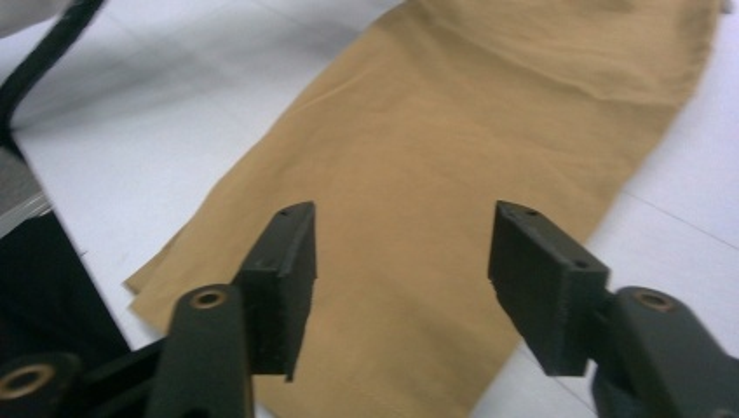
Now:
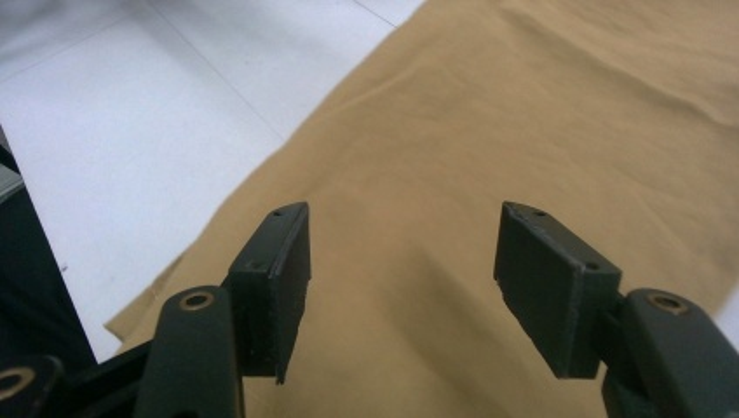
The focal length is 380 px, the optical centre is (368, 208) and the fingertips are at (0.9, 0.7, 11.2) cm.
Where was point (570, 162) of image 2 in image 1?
[491, 137]
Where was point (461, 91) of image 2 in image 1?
[402, 89]
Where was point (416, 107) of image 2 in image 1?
[366, 103]
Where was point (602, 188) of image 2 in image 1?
[515, 153]
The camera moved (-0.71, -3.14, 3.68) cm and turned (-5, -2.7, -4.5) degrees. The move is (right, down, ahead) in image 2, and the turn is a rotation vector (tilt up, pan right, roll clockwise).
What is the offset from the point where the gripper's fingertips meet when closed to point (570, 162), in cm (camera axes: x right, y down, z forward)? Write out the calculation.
In image 1: (491, 137)
Lens distortion: small
Corrected for the turn = (491, 137) rotated by (5, 2.7, 4.5) degrees = (520, 112)
Disparity in x = 520 - 570 = -50 px
Pixels from centre = 520 - 368 = 152 px
Depth = (focal length * move right - pixels from centre * move ahead) / disparity = (380 * (-0.71) - 152 * 3.68) / (-50) = (-269.8 - 559.36) / (-50) = -829.16 / (-50) = 16.6 cm
Right of the camera = (x - centre x) * depth / focal length = (570 - 368) * 16.6 / 380 = 8.8 cm
Down from the camera = (y - centre y) * depth / focal length = (162 - 208) * 16.6 / 380 = -2.0 cm
From the fingertips = (right, down, depth) - fingertips = (8.8, -2.0, 16.6) - (0.9, 0.7, 11.2) = (7.9, -2.7, 5.4) cm
Would the fingertips close on that exact spot? no
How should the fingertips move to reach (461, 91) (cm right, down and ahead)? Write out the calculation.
In image 1: (402, 89)
Lens distortion: small
Corrected for the turn = (402, 89) rotated by (5, 2.7, 4.5) degrees = (432, 55)
Disparity in y = 55 - 91 = -36 px
Pixels from centre = 55 - 208 = -153 px
Depth = (focal length * move down - pixels from centre * move ahead) / disparity = (380 * (-3.14) - (-153) * 3.68) / (-36) = (-1193.2 - (-563.04)) / (-36) = -630.16 / (-36) = 17.5 cm
Right of the camera = (x - centre x) * depth / focal length = (461 - 368) * 17.5 / 380 = 4.3 cm
Down from the camera = (y - centre y) * depth / focal length = (91 - 208) * 17.5 / 380 = -5.4 cm
From the fingertips = (right, down, depth) - fingertips = (4.3, -5.4, 17.5) - (0.9, 0.7, 11.2) = (3.4, -6.1, 6.3) cm
Would the fingertips close on that exact spot? no
